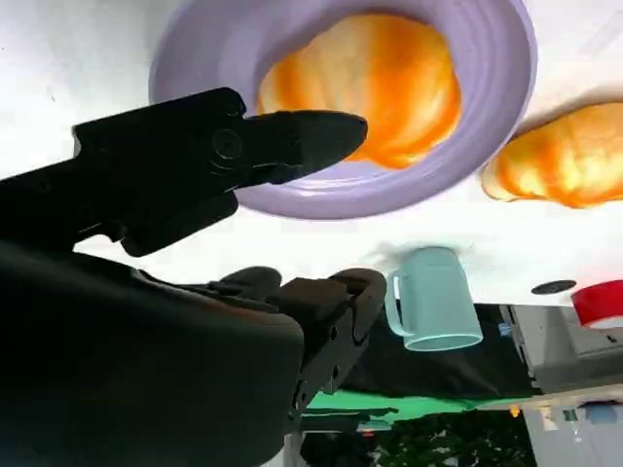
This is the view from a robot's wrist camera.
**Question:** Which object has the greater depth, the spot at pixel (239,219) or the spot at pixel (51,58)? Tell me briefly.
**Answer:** Farther: the spot at pixel (239,219)

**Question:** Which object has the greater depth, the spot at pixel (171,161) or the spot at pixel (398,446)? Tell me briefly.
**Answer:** Farther: the spot at pixel (398,446)

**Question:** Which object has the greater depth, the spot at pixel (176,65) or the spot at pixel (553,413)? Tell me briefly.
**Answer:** Farther: the spot at pixel (553,413)

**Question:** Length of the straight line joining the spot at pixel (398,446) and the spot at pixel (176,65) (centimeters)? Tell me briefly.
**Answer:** About 396.4 centimeters apart.

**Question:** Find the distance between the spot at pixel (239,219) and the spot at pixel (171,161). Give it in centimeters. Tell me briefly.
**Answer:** I get 26.1 centimeters.

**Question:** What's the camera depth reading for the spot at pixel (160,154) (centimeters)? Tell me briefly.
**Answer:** Roughly 7.4 centimeters.

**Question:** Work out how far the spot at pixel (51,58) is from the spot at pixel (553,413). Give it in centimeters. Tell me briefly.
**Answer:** ~244.2 centimeters

